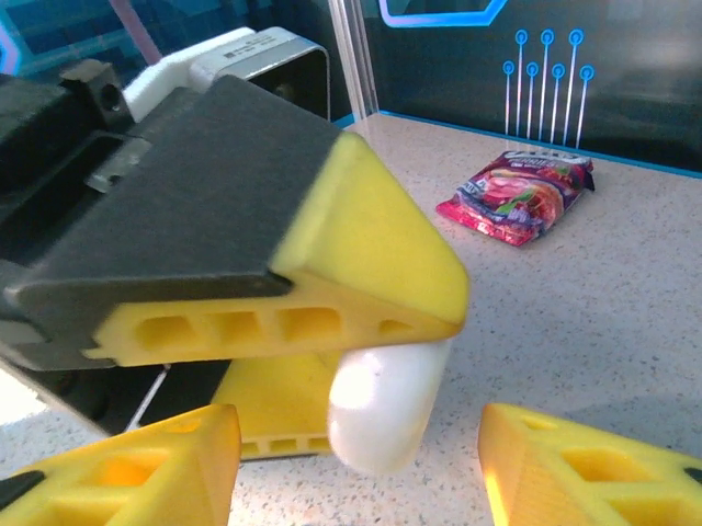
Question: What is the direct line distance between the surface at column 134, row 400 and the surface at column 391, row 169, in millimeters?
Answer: 545 millimeters

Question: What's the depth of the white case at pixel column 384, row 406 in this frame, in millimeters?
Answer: 80 millimeters

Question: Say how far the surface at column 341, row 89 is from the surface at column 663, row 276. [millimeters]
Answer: 661 millimeters

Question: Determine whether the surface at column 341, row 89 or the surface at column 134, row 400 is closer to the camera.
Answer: the surface at column 134, row 400

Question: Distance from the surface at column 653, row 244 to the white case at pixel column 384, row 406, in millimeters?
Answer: 406 millimeters

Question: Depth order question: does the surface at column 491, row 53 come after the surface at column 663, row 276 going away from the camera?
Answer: yes

